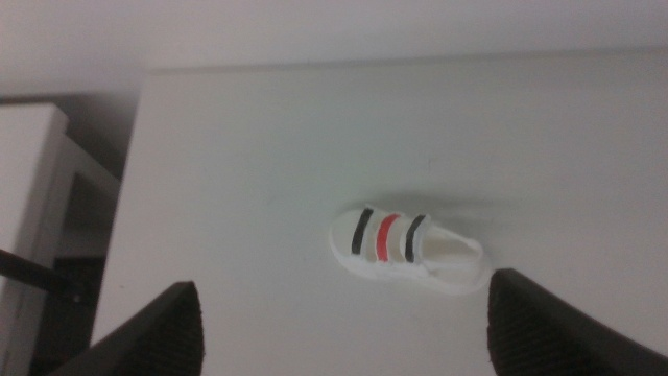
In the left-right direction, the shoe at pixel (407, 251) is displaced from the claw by 2in to the right.
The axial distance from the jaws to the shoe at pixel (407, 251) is 8in.
